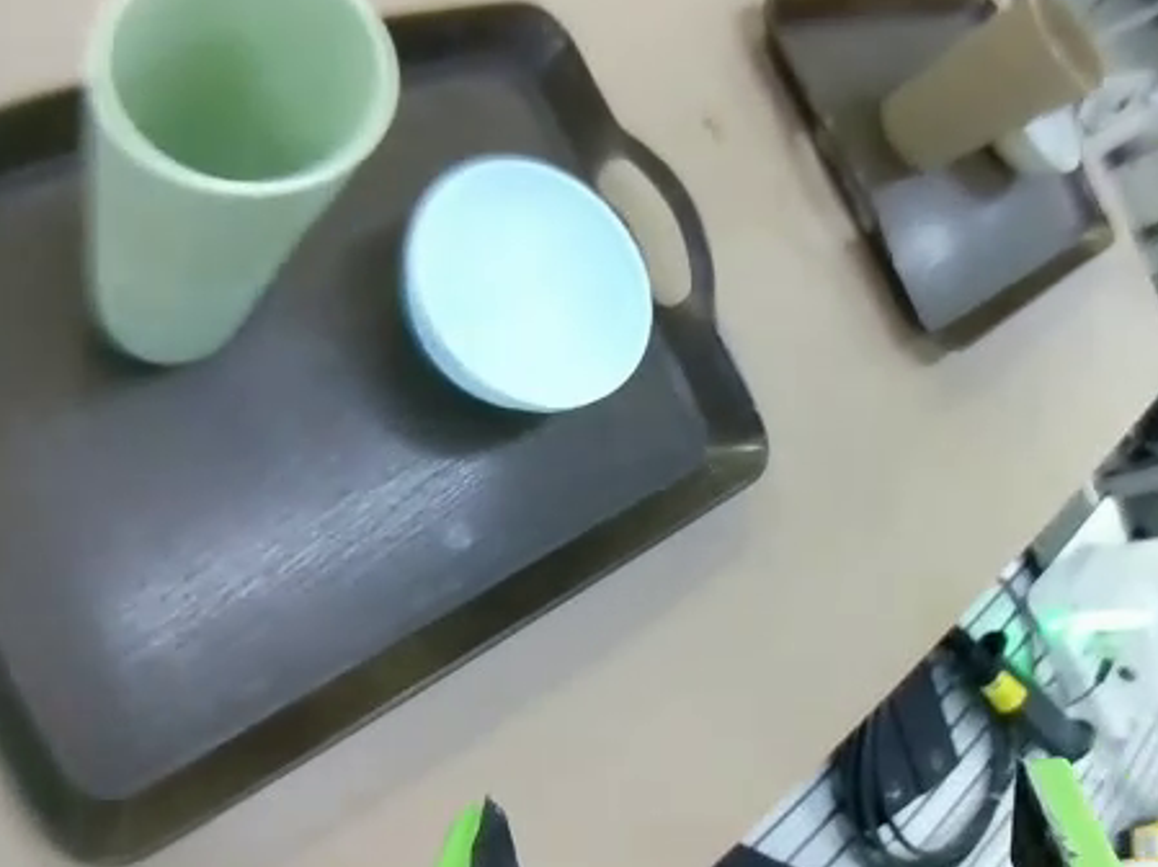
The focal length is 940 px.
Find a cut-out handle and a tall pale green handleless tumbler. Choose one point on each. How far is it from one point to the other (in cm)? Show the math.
Cut-out handle: at (640, 184), depth ~ 51.3 cm
Tall pale green handleless tumbler: at (238, 60), depth ~ 25.8 cm
Gap in the image plane ~ 11.6 cm
Depth gap = 51.3 - 25.8 = 25.5 cm
Straight-line distance = sqrt(gap in the image plane**2 + depth gap**2) = sqrt(11.6**2 + 25.5**2) = 28.0 cm
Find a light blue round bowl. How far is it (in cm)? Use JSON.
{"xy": [524, 279], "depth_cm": 38.3}
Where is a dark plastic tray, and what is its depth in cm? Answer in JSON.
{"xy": [215, 558], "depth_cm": 32.3}
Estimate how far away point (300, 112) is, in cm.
27.2
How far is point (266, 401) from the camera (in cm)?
35.1
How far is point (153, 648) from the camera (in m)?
0.300
